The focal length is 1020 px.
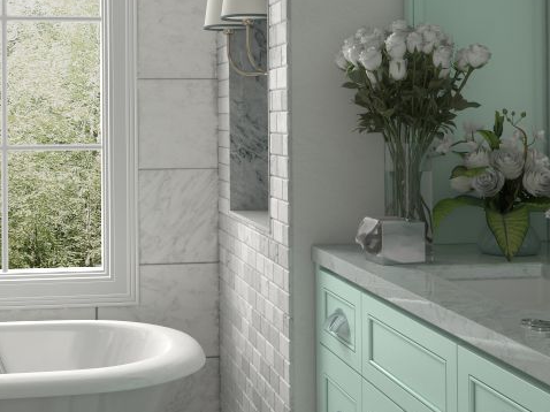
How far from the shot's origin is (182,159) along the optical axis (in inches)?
163

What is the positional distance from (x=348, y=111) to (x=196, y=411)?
1.73 m

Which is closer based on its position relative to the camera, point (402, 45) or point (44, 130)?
point (402, 45)

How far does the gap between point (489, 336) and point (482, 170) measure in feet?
3.18

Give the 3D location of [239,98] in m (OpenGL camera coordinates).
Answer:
(-0.13, 0.41, -3.89)

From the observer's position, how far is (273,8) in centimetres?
313

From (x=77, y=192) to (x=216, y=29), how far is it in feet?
18.3

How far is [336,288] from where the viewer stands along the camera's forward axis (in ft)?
9.23

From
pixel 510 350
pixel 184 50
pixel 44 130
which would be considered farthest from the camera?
pixel 44 130

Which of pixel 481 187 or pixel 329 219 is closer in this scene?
pixel 481 187

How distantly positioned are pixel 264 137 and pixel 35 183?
548 cm

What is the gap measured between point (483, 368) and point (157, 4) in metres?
2.58

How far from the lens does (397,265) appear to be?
264 centimetres

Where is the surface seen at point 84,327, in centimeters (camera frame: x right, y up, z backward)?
(-71, -45, -381)

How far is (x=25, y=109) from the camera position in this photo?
29.3 feet

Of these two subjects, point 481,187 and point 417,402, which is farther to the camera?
point 481,187

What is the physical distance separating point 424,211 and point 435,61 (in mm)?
411

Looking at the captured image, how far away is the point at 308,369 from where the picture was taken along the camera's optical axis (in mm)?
3067

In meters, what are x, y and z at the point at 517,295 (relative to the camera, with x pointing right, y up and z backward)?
(0.62, -0.22, -2.70)

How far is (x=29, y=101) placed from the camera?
29.3 feet

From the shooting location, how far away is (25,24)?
29.0ft

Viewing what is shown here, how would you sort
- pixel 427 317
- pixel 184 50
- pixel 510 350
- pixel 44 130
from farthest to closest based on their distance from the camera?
pixel 44 130 → pixel 184 50 → pixel 427 317 → pixel 510 350

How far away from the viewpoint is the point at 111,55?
159 inches
